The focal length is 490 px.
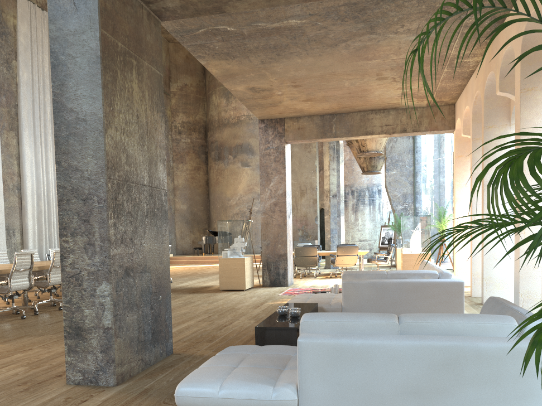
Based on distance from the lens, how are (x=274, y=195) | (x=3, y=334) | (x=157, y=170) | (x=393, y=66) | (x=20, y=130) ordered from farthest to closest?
1. (x=20, y=130)
2. (x=274, y=195)
3. (x=393, y=66)
4. (x=3, y=334)
5. (x=157, y=170)

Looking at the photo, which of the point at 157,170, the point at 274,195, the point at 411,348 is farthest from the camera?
the point at 274,195

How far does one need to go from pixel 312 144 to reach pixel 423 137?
3003 centimetres

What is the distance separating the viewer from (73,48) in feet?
12.9

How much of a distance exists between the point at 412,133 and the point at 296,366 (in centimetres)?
888

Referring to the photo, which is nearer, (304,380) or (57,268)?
(304,380)

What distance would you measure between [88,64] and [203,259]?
65.7 ft

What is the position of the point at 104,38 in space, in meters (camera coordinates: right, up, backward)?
(-1.28, 1.25, -3.94)

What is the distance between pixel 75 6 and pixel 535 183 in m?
5.07

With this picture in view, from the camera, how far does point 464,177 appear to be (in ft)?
34.8

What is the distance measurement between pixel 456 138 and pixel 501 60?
4.02 meters

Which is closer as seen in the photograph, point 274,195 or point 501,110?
point 501,110

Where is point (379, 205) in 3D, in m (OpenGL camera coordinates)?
(5.34, -0.14, -24.30)

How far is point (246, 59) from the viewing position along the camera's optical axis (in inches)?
307

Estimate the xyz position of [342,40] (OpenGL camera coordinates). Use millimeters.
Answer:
(989, 2230, -7162)

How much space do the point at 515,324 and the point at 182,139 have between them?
84.0ft

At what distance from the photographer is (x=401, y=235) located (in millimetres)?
13458

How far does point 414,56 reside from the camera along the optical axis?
153 cm

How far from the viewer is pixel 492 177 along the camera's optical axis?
169cm

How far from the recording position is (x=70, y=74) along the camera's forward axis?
12.9 feet

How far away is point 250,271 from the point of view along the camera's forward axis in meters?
11.0

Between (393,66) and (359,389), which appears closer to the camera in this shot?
(359,389)

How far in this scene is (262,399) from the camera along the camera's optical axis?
8.11 feet
